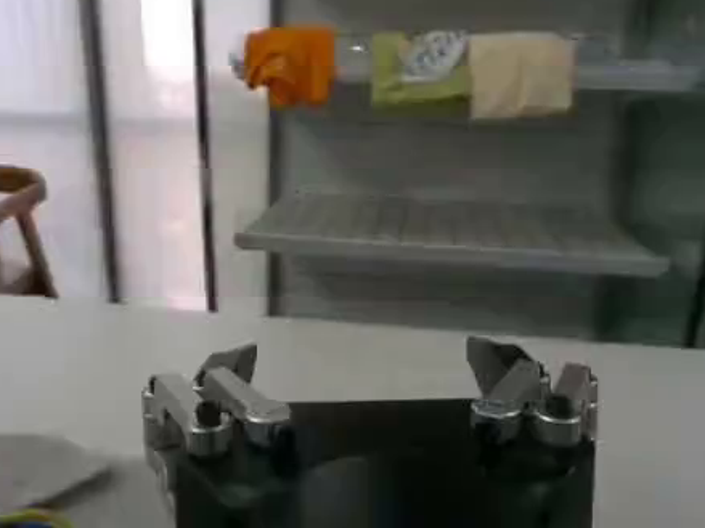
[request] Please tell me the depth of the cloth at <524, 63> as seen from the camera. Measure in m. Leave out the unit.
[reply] 1.006
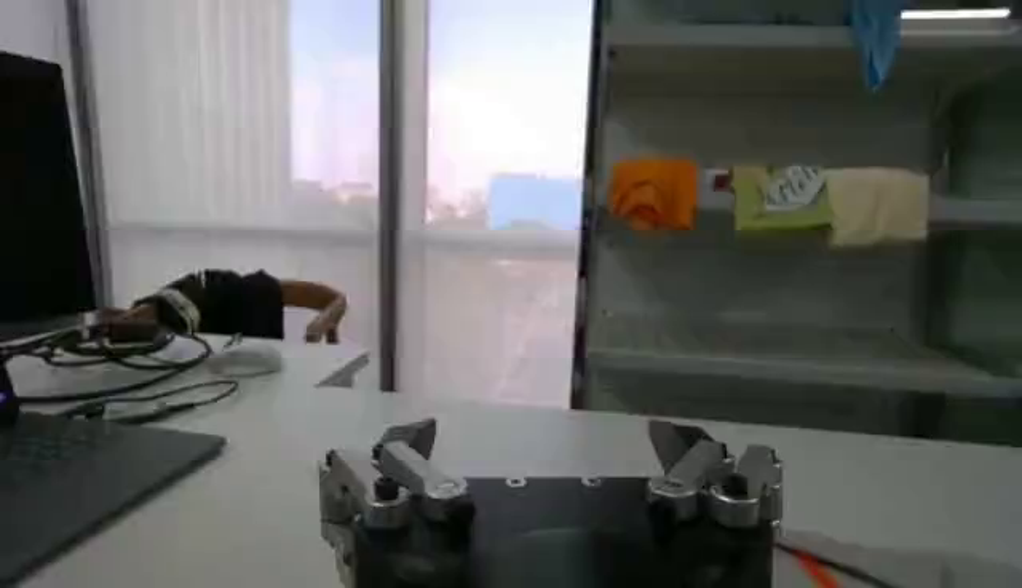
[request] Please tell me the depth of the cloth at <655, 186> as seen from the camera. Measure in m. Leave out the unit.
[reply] 1.124
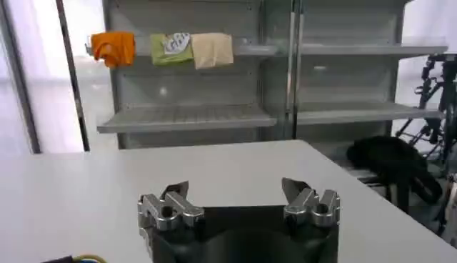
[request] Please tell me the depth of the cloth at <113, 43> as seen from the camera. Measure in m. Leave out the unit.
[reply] 1.050
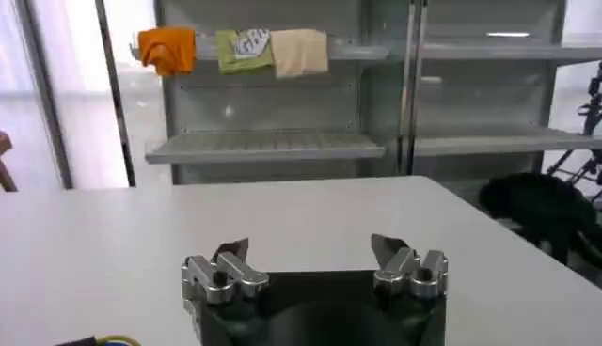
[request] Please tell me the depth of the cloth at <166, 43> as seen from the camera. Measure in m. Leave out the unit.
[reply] 1.030
